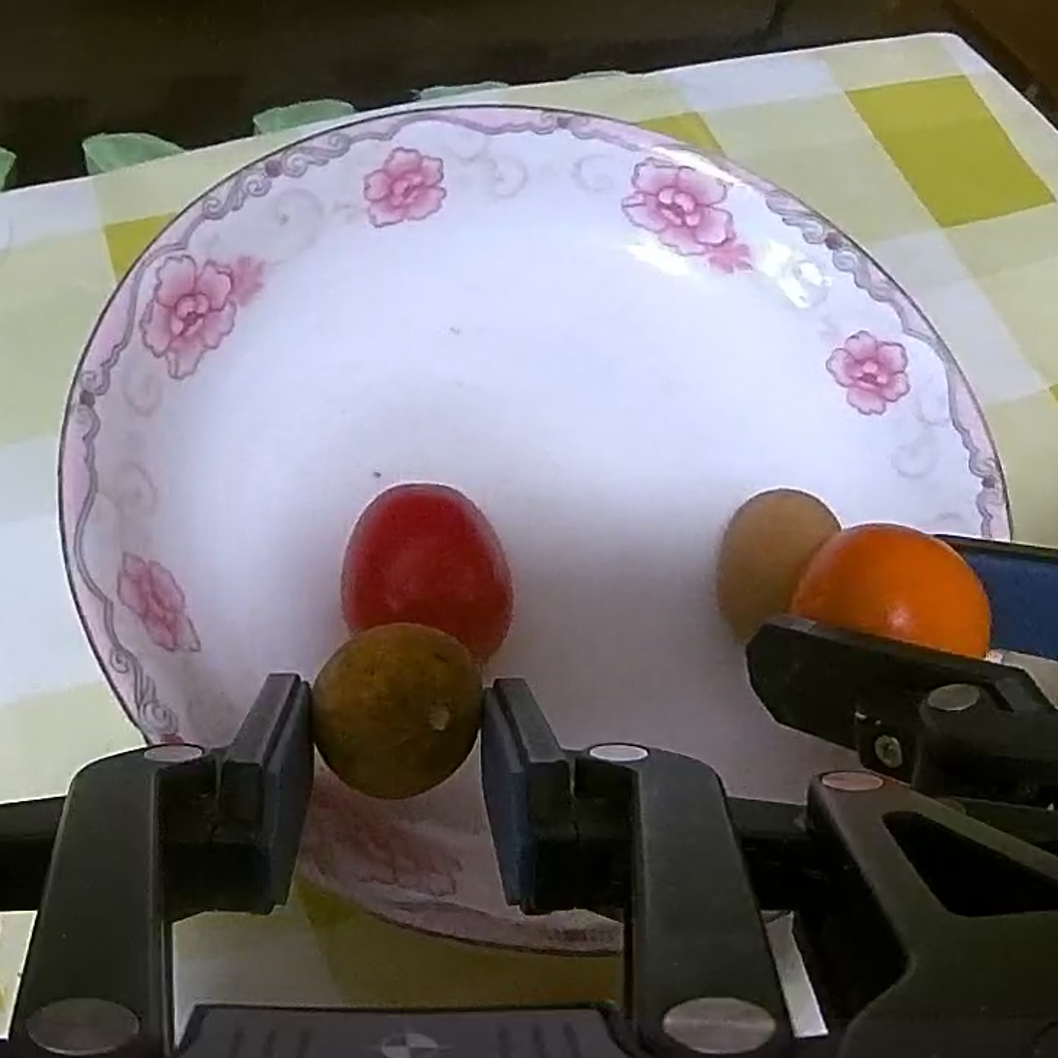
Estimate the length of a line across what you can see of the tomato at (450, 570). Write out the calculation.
Actual size ≈ 2.9 cm
Opposite edges: (347, 545), (511, 586)
Size in pixels = √((511 - 347)² + (586 - 545)²) = 169 px
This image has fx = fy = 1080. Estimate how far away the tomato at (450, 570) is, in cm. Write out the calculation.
Distance = focal length · actual size / size in pixels = 1080 · 2.9 / 169 = 18.5 cm
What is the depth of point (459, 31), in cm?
28.2
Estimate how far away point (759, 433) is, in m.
0.23
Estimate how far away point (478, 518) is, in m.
0.19
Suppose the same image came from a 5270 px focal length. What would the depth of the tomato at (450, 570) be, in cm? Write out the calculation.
Distance = focal length · actual size / size in pixels = 5270 · 2.9 / 169 = 90.4 cm
